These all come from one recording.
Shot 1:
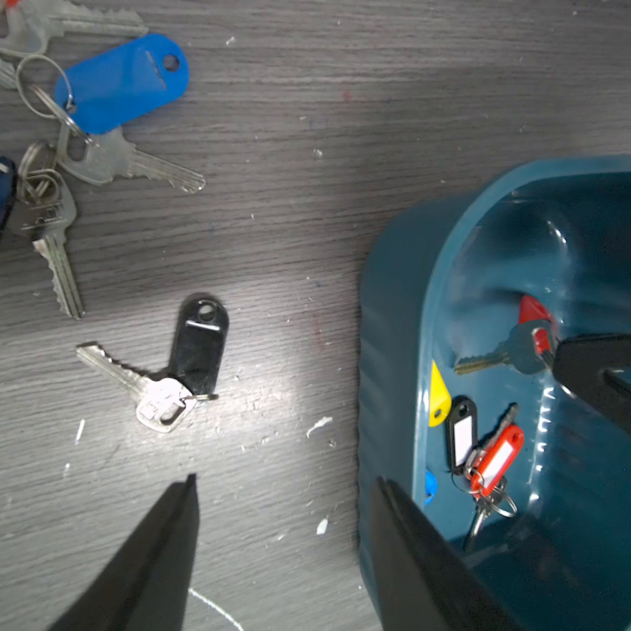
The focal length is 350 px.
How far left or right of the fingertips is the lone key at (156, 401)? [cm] Maybe 5.2 centimetres to the left.
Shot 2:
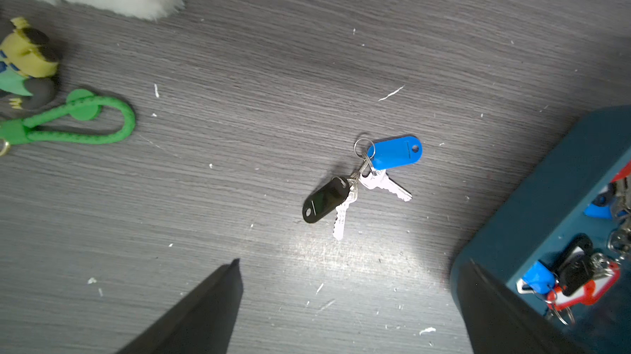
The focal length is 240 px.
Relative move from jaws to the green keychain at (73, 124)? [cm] Looks like 21.0 centimetres to the left, 1.8 centimetres up and 10.8 centimetres forward.
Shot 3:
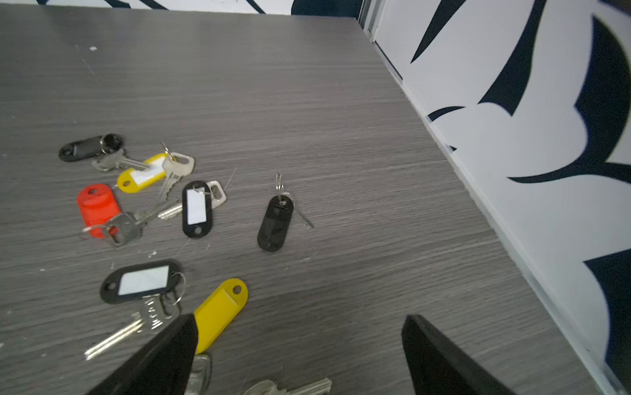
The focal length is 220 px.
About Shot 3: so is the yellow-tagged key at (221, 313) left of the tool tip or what yes
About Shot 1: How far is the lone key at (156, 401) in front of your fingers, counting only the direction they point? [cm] The lone key at (156, 401): 5.9 centimetres.
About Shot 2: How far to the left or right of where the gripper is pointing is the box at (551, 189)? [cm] 16.1 centimetres to the right, approximately.
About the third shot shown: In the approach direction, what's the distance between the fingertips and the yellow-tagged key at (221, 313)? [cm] About 3.7 centimetres.
